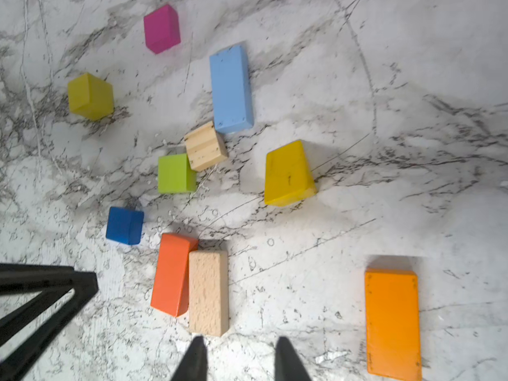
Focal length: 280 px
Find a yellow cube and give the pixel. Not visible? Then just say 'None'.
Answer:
90,95
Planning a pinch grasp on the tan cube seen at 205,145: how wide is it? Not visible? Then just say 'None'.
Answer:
About 0.03 m
